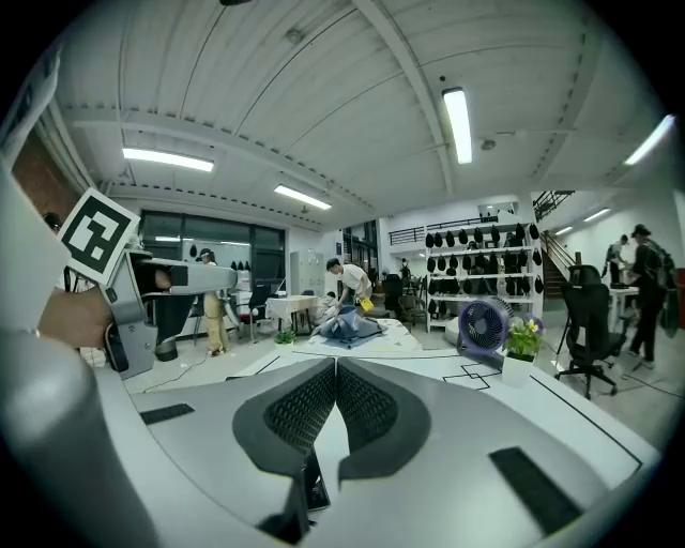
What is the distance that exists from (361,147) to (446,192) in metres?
2.281

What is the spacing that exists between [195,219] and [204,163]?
2205mm

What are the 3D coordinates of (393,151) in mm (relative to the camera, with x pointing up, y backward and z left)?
(1933, -2019, -831)

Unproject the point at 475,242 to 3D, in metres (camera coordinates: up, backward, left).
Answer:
(0.632, -2.279, -2.368)

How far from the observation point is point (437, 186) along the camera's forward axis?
9.416 feet

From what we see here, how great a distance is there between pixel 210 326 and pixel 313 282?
2776 mm

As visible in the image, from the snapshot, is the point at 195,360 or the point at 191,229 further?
the point at 191,229

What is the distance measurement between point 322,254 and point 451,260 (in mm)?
3348

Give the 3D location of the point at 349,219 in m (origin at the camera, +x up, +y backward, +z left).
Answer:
(1.720, -4.558, -0.322)

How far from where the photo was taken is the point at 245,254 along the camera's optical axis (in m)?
3.861

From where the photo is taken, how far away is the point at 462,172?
224.1 centimetres

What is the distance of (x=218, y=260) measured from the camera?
3373 millimetres

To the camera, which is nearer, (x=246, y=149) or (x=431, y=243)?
(x=246, y=149)

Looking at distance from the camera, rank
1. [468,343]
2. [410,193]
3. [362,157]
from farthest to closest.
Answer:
[410,193] → [362,157] → [468,343]

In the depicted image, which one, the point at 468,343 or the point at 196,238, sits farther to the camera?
the point at 196,238

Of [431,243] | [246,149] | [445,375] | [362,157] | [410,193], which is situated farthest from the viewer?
[410,193]

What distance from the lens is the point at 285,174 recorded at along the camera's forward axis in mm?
2528

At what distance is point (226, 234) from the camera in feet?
11.475

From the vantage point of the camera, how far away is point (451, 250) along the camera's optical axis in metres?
2.549

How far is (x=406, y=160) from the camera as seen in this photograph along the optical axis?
2183 mm

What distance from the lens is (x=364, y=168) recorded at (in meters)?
2.477

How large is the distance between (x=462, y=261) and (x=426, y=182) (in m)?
1.745

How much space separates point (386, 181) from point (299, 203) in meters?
2.106
